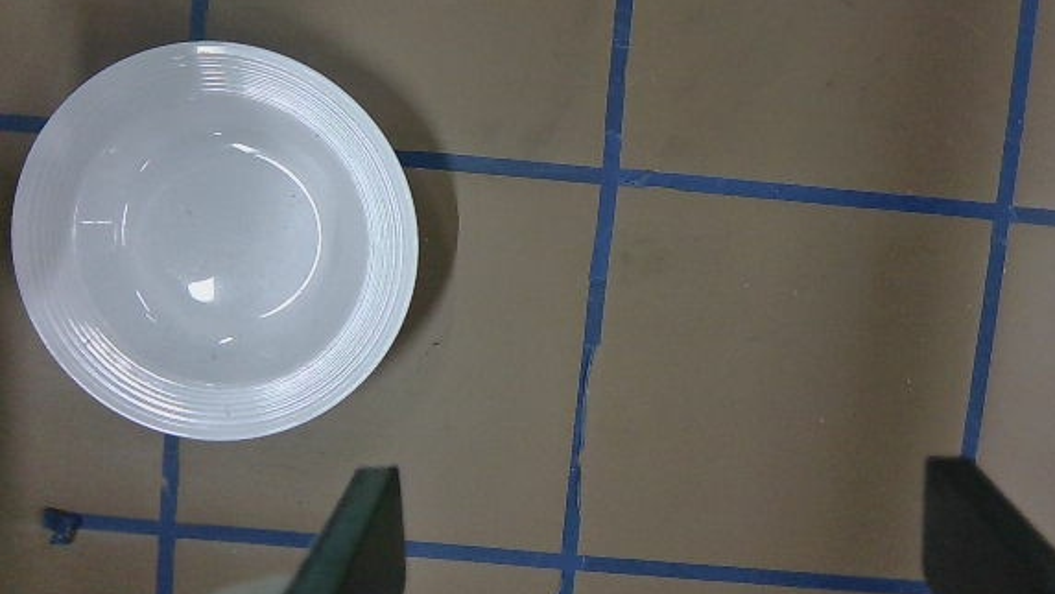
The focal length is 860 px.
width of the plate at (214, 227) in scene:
8.7 inches.
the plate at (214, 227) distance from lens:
19.7 inches.
